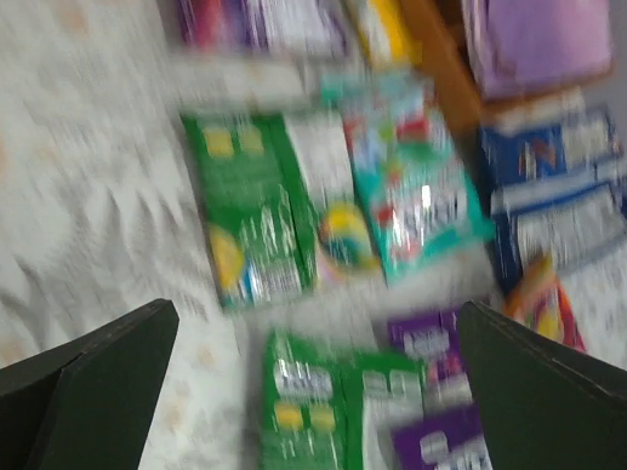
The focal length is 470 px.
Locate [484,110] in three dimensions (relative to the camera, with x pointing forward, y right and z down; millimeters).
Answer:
(473, 172, -125)

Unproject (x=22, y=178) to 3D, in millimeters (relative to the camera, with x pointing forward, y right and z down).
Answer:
(285, -174, -34)

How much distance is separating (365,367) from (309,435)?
0.067 metres

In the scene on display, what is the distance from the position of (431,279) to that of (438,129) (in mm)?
141

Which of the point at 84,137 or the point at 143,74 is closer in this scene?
the point at 84,137

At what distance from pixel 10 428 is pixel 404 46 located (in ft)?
1.548

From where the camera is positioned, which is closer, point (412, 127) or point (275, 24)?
point (275, 24)

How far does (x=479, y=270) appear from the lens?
465mm

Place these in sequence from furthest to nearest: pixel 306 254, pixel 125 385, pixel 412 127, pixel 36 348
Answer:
pixel 412 127 → pixel 306 254 → pixel 36 348 → pixel 125 385

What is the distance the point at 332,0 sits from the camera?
1.490 feet

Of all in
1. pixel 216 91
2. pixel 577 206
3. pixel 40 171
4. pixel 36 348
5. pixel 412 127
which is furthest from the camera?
pixel 577 206

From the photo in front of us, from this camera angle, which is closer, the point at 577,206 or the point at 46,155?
the point at 46,155

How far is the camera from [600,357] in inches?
20.94

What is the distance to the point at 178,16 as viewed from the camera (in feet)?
1.189

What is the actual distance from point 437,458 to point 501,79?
371mm

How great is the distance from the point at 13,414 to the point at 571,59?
614mm

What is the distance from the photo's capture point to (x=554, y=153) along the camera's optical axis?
0.546m

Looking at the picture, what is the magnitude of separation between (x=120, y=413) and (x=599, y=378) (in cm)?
10.2

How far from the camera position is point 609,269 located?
1.941 feet

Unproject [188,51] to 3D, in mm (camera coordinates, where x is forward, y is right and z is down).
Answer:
(367, -96, -141)

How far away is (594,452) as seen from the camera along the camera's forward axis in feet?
0.239

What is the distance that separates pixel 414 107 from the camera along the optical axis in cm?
43.8

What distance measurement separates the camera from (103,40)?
13.19 inches
